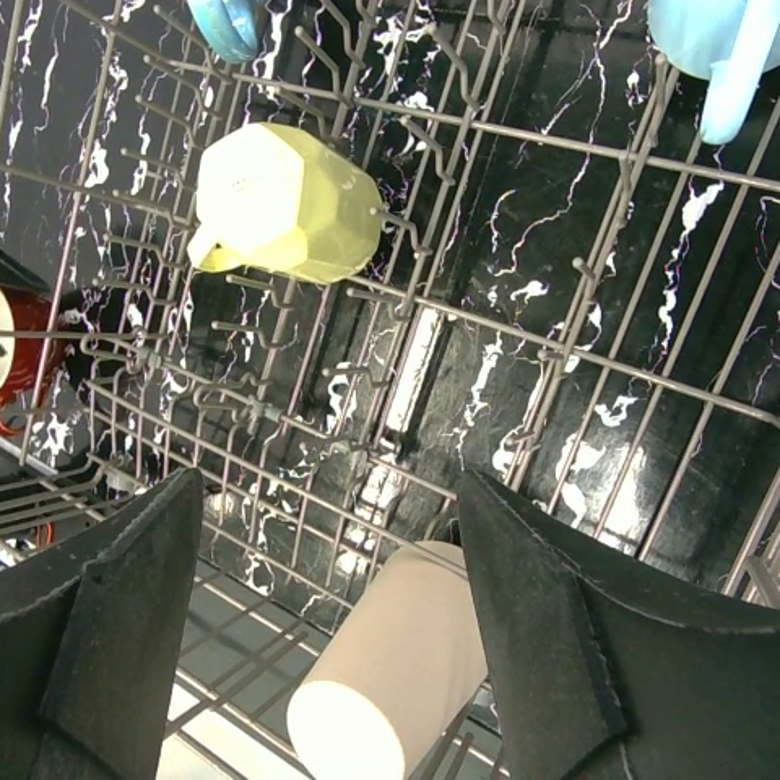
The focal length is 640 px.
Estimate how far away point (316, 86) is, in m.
0.464
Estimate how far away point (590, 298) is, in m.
0.379
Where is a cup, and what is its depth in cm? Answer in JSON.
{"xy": [403, 665], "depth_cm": 29.4}
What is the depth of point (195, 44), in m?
0.513
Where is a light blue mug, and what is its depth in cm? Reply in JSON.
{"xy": [722, 41], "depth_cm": 27.6}
